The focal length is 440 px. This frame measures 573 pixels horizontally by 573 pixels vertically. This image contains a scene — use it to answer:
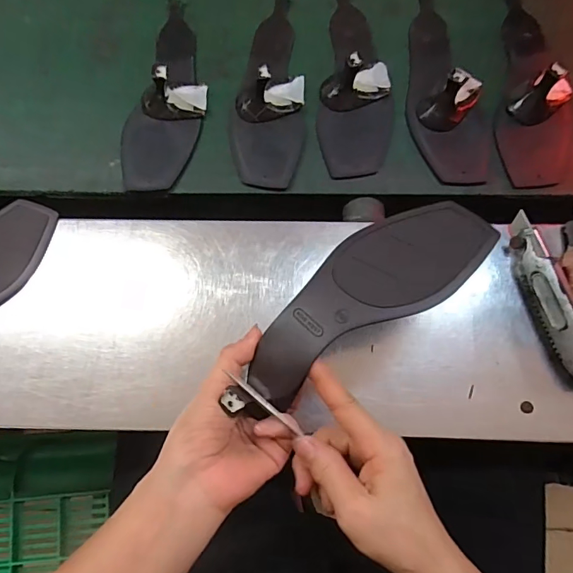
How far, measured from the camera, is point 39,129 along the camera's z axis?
1.596 ft

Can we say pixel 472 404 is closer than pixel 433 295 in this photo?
No

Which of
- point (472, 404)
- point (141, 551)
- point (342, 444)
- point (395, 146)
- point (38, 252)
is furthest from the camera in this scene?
point (395, 146)

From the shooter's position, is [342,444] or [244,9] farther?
[244,9]

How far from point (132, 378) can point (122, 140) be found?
256 mm

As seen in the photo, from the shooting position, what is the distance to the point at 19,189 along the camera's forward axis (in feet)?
1.539

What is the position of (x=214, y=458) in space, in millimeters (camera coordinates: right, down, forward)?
(-46, 110, 278)

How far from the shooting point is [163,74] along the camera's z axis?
449mm

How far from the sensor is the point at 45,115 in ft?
1.625

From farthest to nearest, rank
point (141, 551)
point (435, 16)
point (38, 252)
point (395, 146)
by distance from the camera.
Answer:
point (435, 16) → point (395, 146) → point (38, 252) → point (141, 551)

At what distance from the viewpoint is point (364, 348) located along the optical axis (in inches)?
15.63

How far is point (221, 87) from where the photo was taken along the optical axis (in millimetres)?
493

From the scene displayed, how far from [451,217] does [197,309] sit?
229 mm

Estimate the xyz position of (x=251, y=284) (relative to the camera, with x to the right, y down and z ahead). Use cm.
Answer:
(-3.3, -0.1, 41.3)

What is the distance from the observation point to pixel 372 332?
1.307ft

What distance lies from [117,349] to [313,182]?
9.93 inches

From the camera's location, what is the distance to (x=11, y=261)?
1.372ft

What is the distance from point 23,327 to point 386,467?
34.0 centimetres

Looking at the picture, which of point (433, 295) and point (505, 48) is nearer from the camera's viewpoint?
point (433, 295)

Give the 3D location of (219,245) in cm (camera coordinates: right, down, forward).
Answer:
(-6.4, -3.9, 42.5)

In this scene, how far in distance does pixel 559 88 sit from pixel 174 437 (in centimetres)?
50.6

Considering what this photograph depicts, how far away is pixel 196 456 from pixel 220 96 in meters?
0.379

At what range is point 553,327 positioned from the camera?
1.246 ft
